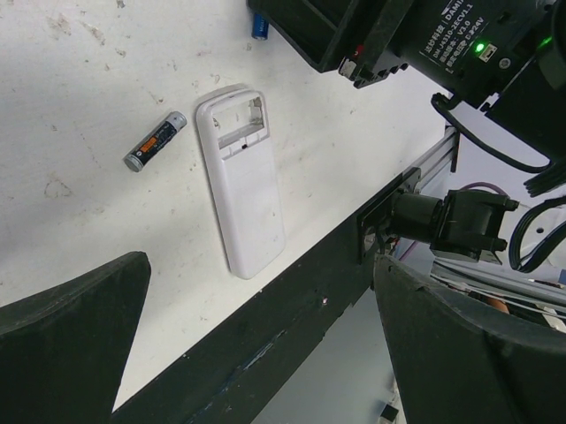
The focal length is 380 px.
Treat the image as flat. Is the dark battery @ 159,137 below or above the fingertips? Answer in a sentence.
The dark battery @ 159,137 appears above the fingertips in the image.

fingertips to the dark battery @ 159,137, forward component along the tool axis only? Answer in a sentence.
The along-axis distance from the fingertips to the dark battery @ 159,137 works out to 3.3 in.

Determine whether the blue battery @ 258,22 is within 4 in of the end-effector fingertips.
Nope.

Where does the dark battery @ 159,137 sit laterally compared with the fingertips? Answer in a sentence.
For the fingers to line up with the dark battery @ 159,137, the hand should shift 2.3 in left.

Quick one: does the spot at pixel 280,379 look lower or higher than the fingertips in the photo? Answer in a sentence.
In the photo, the spot at pixel 280,379 appears lower than the fingertips.

